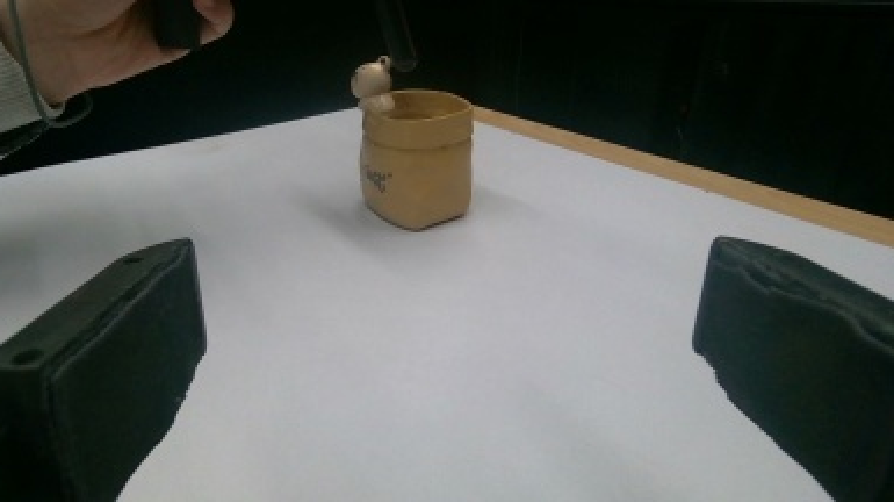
Suppose two grippers wait at opposite side edges of the image. Which one, left or right, has the longer reach to the dark handle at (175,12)?
Right.
A gripper sweeps horizontally across the image from the right edge to the left edge. Which does it pass first, the dark handle or the cup?
The cup.
In top-left-origin pixel coordinates, is the y of the cup minus the y of the dark handle negative or positive?
Positive.
